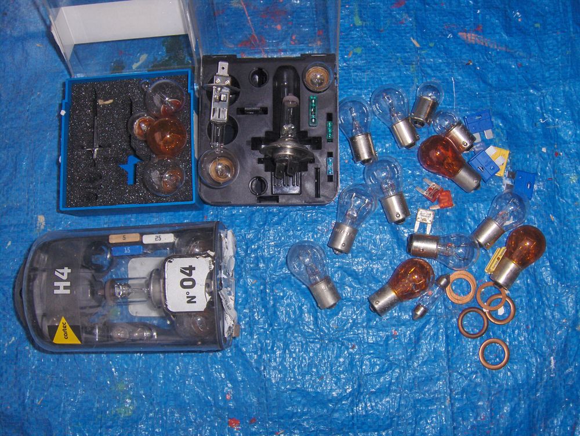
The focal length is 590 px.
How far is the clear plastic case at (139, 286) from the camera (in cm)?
39.2
